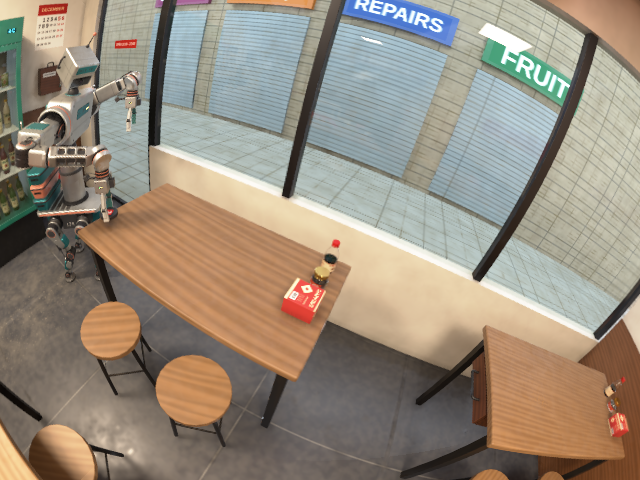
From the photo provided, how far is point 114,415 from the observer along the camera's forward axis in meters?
0.948

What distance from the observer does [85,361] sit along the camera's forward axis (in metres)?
1.091

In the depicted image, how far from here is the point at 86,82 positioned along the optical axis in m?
0.980

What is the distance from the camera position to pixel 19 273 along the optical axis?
4.110 ft

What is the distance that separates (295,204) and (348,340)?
0.960 metres

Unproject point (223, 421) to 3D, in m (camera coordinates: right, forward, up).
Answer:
(-0.485, 1.151, -0.913)

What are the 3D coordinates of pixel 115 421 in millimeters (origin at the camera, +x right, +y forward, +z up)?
(-1019, 926, -904)

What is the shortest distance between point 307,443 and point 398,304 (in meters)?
0.950

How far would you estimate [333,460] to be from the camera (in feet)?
3.657

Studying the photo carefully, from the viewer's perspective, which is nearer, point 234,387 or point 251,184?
point 234,387

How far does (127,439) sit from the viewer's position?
88.4cm

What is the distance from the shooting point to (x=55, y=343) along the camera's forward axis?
3.504 ft

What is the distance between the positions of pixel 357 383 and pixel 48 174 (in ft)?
7.596

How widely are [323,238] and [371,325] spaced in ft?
2.243

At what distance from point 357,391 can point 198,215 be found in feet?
4.295

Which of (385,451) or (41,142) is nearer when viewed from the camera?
(41,142)

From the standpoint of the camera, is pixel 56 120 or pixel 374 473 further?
pixel 374 473

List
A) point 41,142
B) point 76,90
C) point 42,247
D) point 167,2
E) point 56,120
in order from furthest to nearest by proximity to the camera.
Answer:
point 42,247 → point 167,2 → point 76,90 → point 56,120 → point 41,142

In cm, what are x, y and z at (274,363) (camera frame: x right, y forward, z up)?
(-13.3, 75.8, -36.0)

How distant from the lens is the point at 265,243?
1.193 metres

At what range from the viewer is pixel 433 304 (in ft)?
5.001

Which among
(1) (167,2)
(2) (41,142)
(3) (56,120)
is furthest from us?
(1) (167,2)

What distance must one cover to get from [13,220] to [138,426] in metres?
1.839
